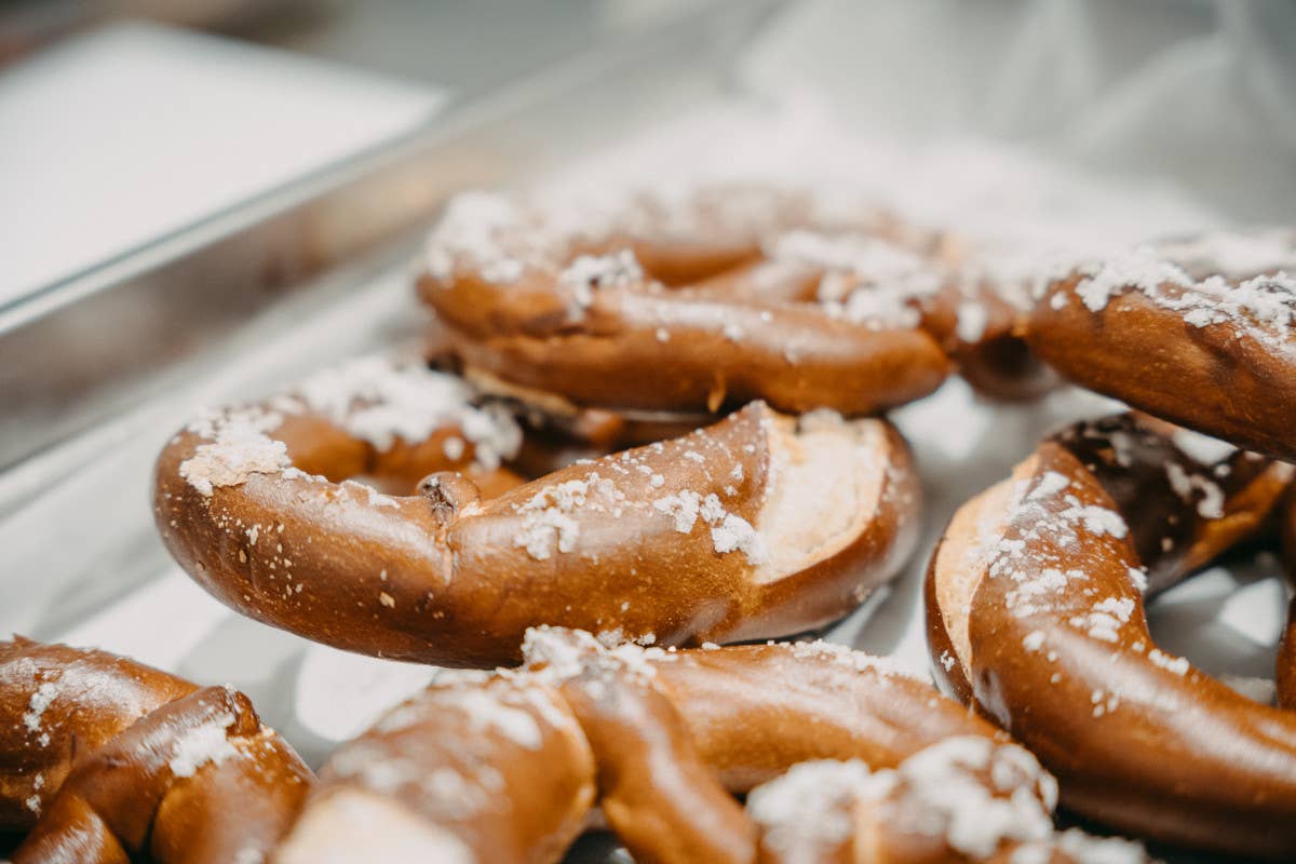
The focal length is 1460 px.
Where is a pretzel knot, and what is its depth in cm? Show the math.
Position in the image: (538, 537)
Edges: (160, 511), (912, 531)
Size in pixels = √((912 - 160)² + (531 - 511)²) = 752 px
Physical size ≈ 13.5 cm
Distance = focal length · physical size / size in pixels = 1460 · 13.5 / 752 = 26.2 cm
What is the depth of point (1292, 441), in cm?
25.2
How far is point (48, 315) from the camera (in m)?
0.32
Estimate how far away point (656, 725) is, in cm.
22.7
